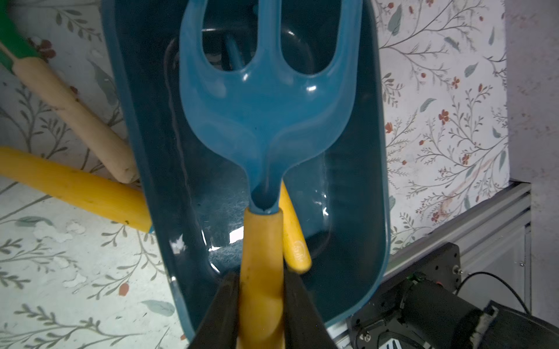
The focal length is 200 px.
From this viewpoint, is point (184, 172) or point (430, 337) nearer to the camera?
point (184, 172)

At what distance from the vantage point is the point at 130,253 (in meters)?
0.16

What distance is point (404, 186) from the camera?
0.25 meters

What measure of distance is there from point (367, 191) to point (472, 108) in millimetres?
262

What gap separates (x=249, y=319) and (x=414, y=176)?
0.914 ft

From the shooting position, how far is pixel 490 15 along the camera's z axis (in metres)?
0.26

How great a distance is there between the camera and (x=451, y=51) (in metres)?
0.25

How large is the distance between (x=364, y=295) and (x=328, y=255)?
4.8 cm

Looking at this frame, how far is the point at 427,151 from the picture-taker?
0.851ft

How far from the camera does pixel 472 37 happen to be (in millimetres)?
257

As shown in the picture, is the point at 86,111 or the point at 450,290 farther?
the point at 450,290

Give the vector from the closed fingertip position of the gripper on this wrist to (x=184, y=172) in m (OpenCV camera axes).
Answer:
(-0.066, -0.051, 0.063)

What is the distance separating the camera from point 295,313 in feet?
0.22

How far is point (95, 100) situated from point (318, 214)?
20.9cm

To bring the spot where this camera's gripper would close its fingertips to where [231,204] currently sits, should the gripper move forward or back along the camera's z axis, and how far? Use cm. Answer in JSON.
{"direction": "forward", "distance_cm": 7.8}

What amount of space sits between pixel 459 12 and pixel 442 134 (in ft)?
0.46

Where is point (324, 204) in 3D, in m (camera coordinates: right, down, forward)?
(0.061, 0.031, 0.204)

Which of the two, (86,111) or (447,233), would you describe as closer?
(86,111)

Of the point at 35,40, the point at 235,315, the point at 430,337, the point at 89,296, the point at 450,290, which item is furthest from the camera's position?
the point at 450,290

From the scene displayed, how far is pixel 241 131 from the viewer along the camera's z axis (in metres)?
0.09

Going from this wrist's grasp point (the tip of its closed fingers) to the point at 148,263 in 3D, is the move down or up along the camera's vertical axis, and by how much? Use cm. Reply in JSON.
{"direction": "down", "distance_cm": 2.1}

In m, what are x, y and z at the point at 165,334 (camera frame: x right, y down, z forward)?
(-0.090, 0.136, 0.175)

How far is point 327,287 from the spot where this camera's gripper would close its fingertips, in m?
0.11

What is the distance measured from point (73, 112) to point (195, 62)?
11.0 centimetres

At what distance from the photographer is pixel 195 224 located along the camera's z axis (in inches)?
6.49

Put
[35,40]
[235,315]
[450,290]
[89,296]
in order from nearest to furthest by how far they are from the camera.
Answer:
[235,315] < [35,40] < [89,296] < [450,290]

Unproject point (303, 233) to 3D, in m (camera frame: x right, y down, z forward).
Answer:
(0.038, 0.058, 0.200)
